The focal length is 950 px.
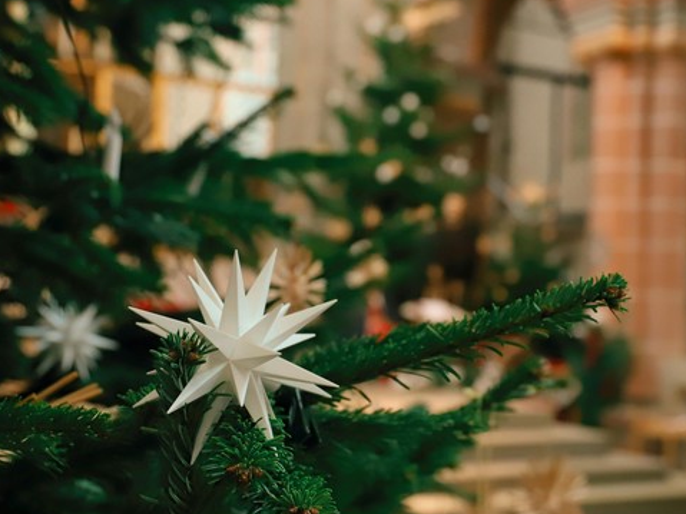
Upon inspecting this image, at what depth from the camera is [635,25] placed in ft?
30.1

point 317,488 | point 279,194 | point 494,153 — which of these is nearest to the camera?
point 317,488

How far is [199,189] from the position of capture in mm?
1410

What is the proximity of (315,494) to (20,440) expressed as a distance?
0.20 metres

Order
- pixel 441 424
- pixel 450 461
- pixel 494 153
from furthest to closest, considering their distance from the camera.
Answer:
pixel 494 153 > pixel 450 461 > pixel 441 424

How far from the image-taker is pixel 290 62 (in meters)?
11.3

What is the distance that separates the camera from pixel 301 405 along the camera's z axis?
2.36 feet

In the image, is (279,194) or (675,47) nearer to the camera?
(675,47)

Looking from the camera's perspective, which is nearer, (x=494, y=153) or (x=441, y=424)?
(x=441, y=424)

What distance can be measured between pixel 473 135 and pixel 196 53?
36.2ft

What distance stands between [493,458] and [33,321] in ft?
19.4

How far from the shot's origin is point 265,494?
1.77 feet

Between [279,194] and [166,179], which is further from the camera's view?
[279,194]

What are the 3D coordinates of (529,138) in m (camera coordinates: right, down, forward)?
(3.58, -2.28, 18.25)

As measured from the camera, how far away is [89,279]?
4.23 ft

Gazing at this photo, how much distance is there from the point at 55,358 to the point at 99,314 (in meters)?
0.15

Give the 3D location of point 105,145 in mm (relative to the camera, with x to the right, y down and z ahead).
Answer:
(-349, -164, 1436)

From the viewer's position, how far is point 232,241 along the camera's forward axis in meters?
1.48

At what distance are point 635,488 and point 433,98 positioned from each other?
4402mm

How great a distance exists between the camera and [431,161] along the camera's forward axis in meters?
9.45

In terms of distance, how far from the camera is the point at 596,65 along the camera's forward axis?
9623 mm

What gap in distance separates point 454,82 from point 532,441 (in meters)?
5.12

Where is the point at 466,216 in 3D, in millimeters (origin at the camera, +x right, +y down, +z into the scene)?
(1404, -456, 10812)
